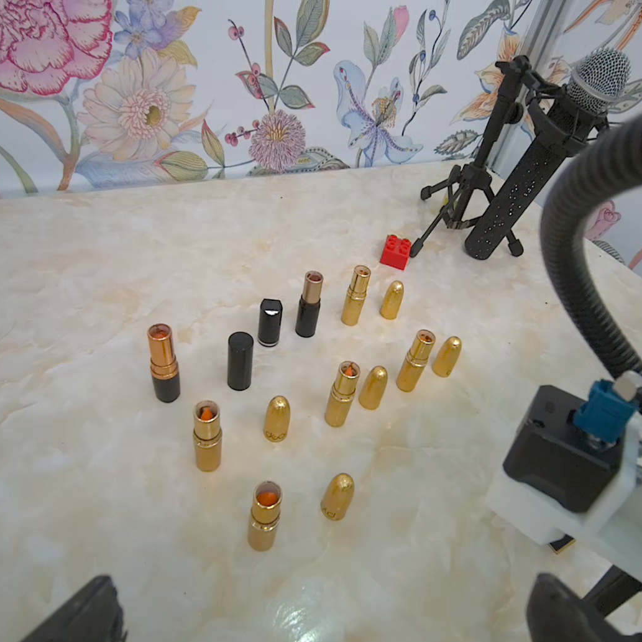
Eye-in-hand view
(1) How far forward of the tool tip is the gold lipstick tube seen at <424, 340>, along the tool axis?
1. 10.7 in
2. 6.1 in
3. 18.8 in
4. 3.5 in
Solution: 1
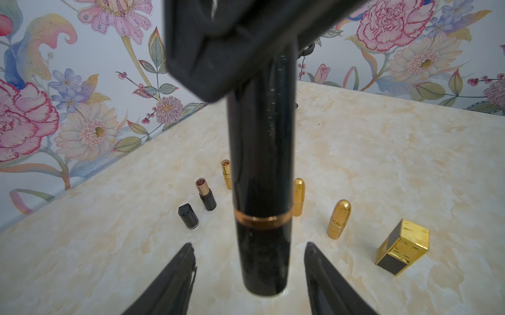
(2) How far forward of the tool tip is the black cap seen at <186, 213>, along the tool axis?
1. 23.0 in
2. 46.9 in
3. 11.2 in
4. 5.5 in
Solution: 4
